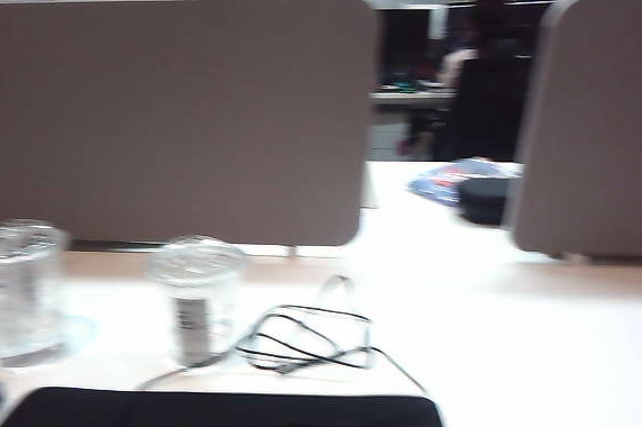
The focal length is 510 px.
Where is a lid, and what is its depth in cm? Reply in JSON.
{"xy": [193, 261], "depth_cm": 47.2}
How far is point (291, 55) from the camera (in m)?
0.636
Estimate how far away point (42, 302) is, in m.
0.479
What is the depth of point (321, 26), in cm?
61.8
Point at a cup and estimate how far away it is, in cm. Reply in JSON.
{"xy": [10, 259], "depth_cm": 44.4}
